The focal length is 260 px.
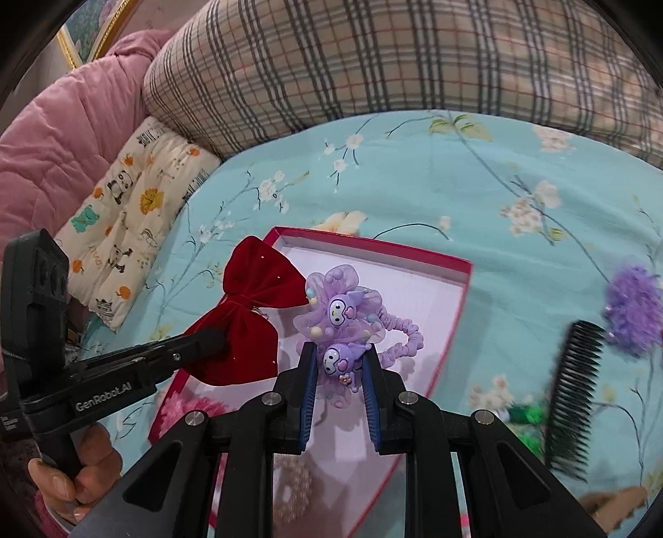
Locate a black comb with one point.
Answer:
(572, 393)

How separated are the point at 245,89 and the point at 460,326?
0.46m

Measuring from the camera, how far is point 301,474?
0.15m

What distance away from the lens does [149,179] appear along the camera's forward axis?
40.5 cm

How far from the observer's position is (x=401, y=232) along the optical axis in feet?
0.79

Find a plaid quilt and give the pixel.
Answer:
(373,62)

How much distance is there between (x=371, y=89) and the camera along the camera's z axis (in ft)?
0.92

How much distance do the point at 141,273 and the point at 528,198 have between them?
608 mm

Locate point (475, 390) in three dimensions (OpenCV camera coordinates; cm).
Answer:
(10.0, 7.5, 15.3)

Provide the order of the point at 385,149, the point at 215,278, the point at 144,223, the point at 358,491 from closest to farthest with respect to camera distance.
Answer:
the point at 358,491, the point at 385,149, the point at 215,278, the point at 144,223

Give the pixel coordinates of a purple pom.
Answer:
(634, 314)

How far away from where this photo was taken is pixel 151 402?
0.771 feet

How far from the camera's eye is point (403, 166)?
0.849 feet

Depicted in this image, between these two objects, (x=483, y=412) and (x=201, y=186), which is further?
(x=201, y=186)

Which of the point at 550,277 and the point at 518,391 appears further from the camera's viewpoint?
the point at 550,277

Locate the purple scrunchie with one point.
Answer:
[339, 314]

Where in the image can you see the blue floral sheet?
(414,174)

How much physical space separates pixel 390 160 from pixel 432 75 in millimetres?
145

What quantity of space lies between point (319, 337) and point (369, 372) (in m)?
0.03

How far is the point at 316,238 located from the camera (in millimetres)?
255

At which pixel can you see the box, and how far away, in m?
[455,298], 0.192 m

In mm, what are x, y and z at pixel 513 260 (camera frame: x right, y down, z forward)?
(157, -22, 188)

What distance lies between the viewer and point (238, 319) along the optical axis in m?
0.17
